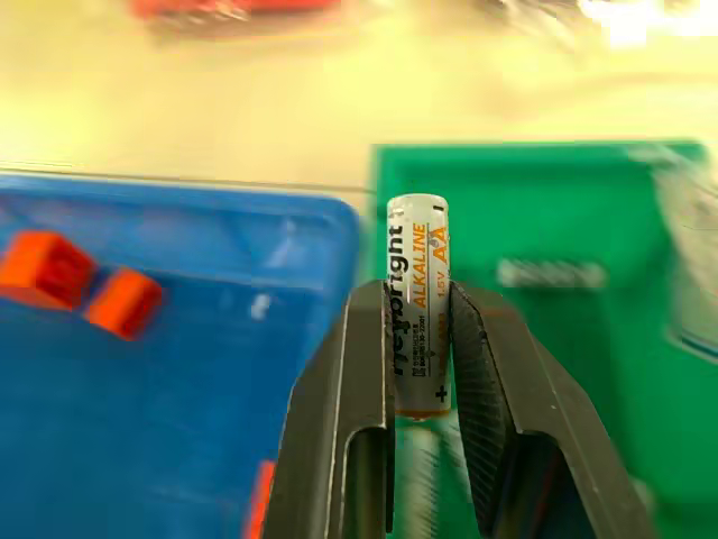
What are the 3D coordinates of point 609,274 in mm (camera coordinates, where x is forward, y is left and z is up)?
(199, -116, -2)

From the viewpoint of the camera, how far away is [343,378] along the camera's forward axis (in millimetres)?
63

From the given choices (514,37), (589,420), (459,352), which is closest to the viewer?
(589,420)

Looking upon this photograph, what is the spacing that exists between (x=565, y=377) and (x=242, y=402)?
16.6cm

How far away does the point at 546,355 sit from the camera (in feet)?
0.217

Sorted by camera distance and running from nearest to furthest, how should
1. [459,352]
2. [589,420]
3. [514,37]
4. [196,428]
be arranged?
[589,420]
[459,352]
[196,428]
[514,37]

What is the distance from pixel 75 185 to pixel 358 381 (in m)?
0.230

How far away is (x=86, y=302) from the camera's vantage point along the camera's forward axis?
238 mm

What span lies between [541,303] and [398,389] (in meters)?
0.139

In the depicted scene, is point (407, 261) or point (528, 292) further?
point (528, 292)

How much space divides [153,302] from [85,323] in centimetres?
3.7

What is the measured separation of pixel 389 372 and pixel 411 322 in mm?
27

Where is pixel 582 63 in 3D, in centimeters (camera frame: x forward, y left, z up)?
(29.2, -15.3, 13.7)

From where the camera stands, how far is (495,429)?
0.201ft

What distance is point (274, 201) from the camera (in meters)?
0.198

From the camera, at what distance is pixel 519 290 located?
206 mm

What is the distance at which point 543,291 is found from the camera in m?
0.204

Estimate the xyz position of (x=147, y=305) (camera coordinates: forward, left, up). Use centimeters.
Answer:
(22.7, 10.6, -1.9)

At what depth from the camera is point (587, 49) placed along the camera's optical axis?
297 mm

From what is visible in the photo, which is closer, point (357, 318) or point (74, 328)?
point (357, 318)

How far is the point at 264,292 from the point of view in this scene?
0.226 metres
